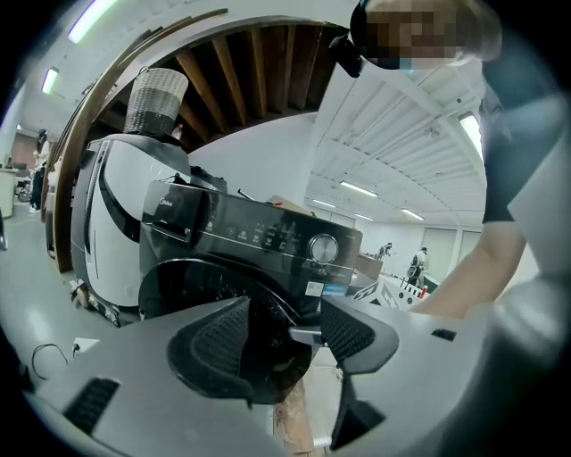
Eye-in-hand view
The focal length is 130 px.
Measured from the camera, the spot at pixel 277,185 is 173 centimetres away.
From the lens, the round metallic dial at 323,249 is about 27 centimetres away.
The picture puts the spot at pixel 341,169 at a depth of 330 centimetres.
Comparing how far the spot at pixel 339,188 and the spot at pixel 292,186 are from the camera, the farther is the spot at pixel 339,188.
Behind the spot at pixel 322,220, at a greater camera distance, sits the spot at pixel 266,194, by 143 centimetres.
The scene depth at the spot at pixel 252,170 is 165 centimetres.
